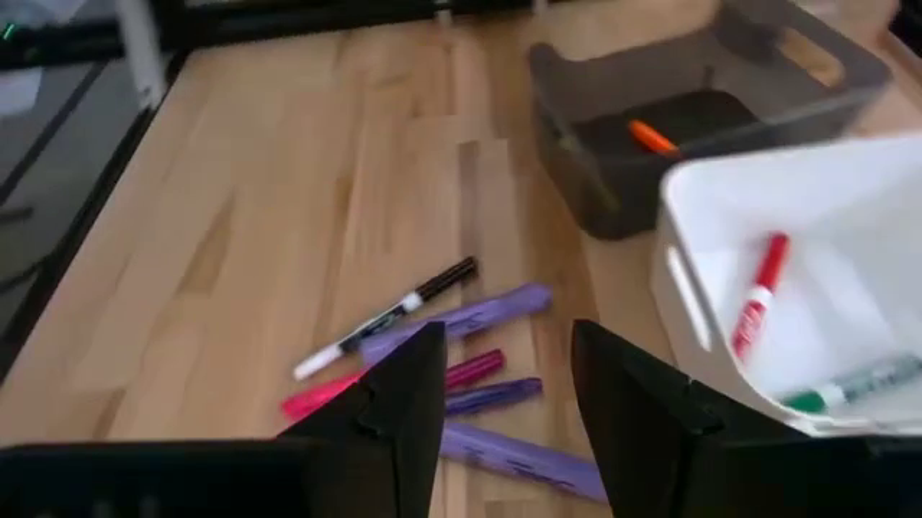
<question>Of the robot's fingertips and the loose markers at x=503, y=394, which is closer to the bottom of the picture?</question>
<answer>the loose markers at x=503, y=394</answer>
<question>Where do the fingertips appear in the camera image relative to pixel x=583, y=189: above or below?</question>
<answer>below</answer>
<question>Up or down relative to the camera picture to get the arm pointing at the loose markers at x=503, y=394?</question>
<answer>down</answer>
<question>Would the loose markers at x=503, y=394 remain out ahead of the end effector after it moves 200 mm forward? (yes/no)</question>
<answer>no</answer>
